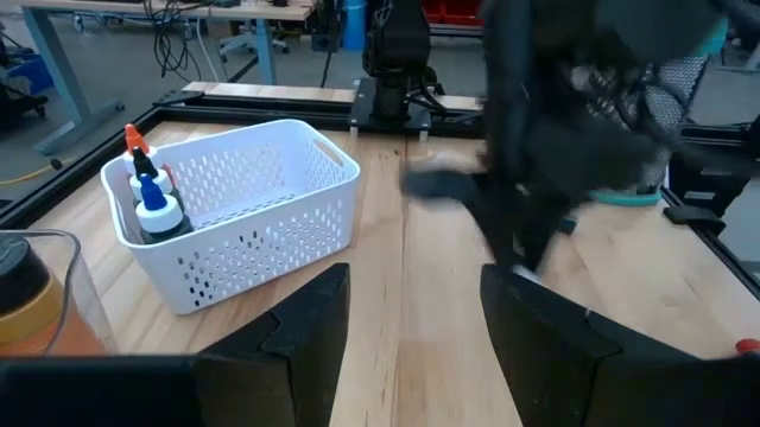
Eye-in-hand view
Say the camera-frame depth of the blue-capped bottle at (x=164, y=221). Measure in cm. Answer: ~26.5 cm
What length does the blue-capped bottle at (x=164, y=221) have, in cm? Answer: ~4.4 cm
